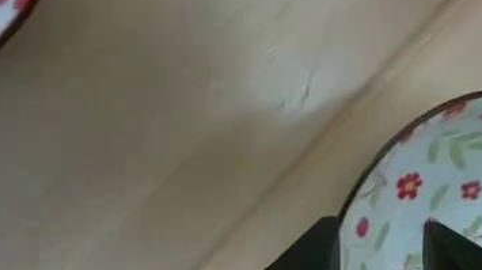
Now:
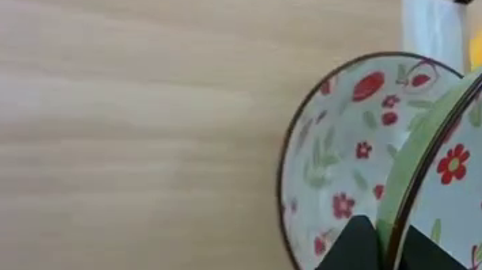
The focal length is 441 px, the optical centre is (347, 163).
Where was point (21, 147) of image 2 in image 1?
out of view
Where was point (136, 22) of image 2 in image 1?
out of view
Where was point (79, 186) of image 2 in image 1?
out of view
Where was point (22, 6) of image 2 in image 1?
out of view
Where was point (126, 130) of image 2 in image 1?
out of view
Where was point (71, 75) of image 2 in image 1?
out of view
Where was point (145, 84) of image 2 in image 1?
out of view
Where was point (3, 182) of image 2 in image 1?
out of view
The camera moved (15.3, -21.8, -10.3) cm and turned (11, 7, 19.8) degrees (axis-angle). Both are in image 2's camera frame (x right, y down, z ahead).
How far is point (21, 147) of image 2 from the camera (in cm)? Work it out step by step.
In image 1: out of view, so can't triangulate
Depth ≈ 20.7 cm
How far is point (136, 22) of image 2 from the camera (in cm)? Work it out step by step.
In image 1: out of view, so can't triangulate
Depth ≈ 23.3 cm
